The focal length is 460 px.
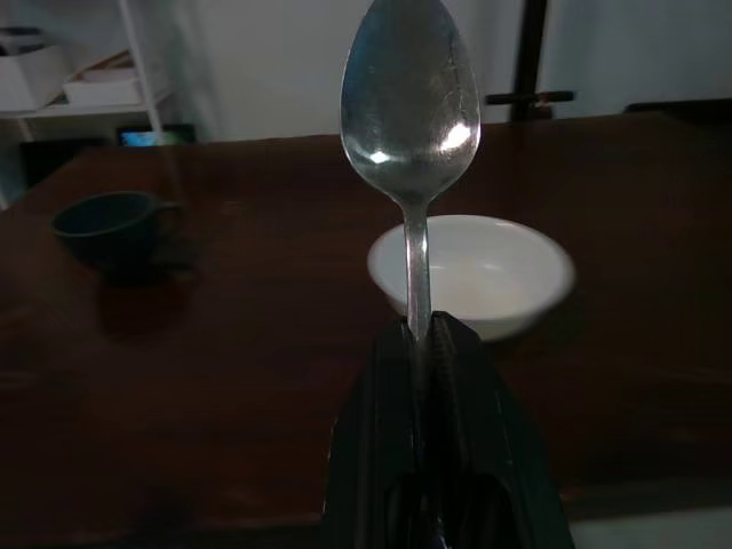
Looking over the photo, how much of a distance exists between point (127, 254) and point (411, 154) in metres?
0.365

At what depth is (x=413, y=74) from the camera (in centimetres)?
11.9

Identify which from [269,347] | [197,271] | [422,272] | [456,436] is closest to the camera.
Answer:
[456,436]

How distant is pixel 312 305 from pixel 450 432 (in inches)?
12.35

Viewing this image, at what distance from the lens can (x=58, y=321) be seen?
383 mm

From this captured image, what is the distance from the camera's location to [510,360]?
31.6 centimetres

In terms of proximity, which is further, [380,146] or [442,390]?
[380,146]

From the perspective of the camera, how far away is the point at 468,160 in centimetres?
12.2

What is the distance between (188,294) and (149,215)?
0.081 meters

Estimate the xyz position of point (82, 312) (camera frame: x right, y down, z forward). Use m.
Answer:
(-0.238, 0.034, 0.392)

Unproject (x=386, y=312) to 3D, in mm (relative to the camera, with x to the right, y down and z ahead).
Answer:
(17, 32, 365)

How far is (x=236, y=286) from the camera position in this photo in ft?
1.345

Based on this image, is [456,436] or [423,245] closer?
[456,436]

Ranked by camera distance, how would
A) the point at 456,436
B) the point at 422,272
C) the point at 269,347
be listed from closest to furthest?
1. the point at 456,436
2. the point at 422,272
3. the point at 269,347

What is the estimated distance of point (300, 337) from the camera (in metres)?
0.347

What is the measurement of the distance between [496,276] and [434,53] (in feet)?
0.874

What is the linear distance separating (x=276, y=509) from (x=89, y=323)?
24.3 centimetres

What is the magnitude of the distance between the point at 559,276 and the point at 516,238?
0.049 metres

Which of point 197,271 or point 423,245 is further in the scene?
point 197,271

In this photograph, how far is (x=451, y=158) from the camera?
11.9cm

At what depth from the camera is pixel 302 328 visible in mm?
356

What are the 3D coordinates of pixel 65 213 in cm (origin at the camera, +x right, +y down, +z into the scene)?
(-27.7, -5.5, 42.9)

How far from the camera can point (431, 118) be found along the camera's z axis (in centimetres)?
11.8
